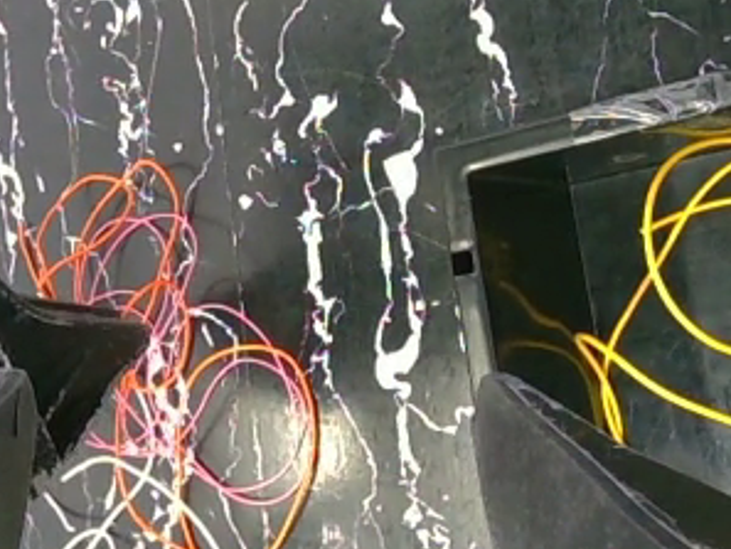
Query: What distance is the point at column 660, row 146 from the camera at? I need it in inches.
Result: The camera is 11.2 inches from the point at column 660, row 146.
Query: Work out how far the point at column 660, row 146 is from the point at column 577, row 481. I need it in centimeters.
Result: About 20.2 centimeters apart.
